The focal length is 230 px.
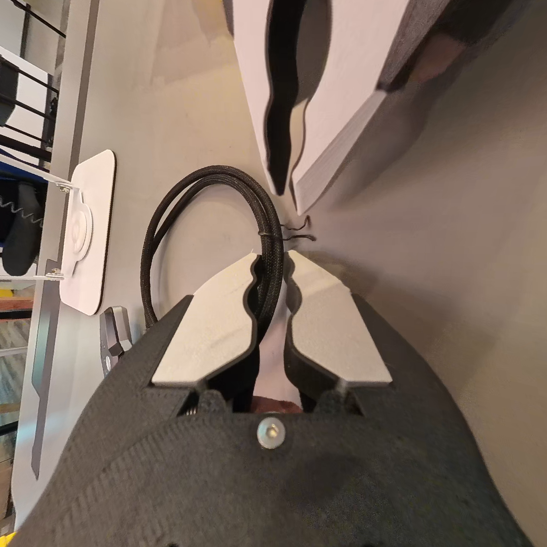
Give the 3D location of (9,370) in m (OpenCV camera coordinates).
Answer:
(-4.270, 1.574, 3.712)

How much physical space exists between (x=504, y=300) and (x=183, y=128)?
0.266 metres

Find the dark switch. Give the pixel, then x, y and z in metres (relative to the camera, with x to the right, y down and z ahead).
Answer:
[114,337], at (-0.146, 0.058, 0.209)

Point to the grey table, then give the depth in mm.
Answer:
[414, 266], 108 mm

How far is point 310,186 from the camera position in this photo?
102 millimetres

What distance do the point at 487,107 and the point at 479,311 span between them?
3.37 inches

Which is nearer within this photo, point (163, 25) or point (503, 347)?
point (503, 347)

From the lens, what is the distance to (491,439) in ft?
0.294

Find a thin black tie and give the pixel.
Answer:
(304, 236)

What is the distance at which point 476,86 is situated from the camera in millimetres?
99

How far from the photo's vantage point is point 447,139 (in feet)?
0.341

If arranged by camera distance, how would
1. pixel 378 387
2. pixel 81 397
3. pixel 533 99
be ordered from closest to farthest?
pixel 378 387 < pixel 533 99 < pixel 81 397

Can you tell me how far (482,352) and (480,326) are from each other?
0.033 ft

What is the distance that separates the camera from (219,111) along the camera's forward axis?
0.633ft

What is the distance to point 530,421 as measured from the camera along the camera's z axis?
0.084m

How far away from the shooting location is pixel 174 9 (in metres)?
0.244

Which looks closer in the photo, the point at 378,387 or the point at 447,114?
the point at 378,387

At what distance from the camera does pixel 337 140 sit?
0.080m

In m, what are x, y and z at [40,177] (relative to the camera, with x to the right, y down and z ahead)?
(-1.504, -0.617, 1.480)

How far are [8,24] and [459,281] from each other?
699.5 centimetres

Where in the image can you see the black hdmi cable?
(207, 207)
